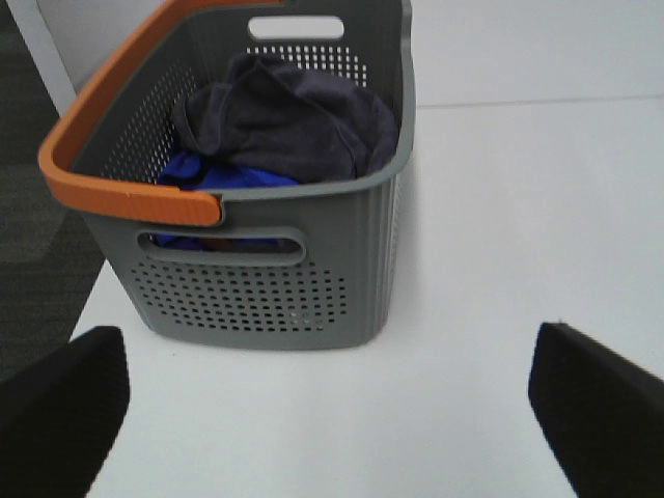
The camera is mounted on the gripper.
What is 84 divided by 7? 12
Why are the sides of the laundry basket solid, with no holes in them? They aren't solid; they're perforated.
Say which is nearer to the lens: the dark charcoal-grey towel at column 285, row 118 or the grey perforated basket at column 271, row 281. grey perforated basket
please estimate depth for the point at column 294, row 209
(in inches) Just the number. 13
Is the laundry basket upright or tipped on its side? Upright
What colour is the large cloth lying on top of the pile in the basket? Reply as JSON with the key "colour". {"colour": "dark grey"}
